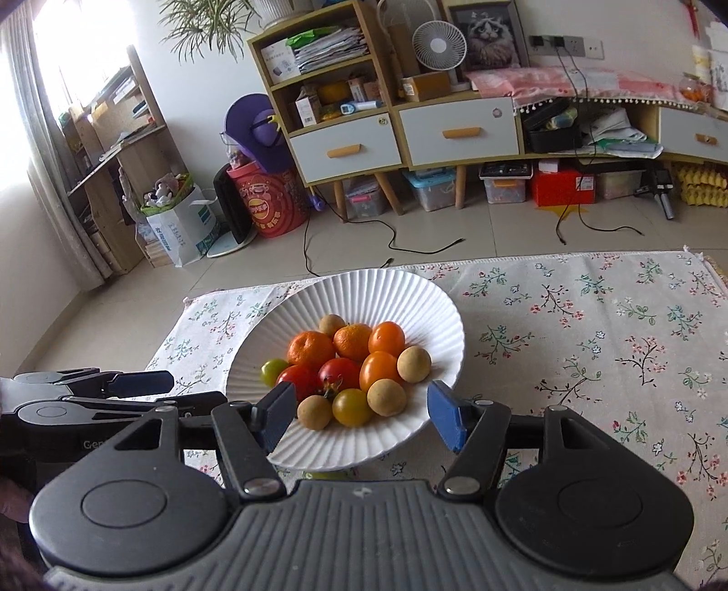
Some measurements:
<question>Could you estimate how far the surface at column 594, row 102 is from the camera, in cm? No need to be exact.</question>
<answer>approximately 73 cm</answer>
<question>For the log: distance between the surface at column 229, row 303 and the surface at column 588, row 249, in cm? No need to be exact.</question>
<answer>approximately 91 cm</answer>
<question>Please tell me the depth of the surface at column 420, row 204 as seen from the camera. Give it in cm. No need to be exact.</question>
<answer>approximately 122 cm</answer>
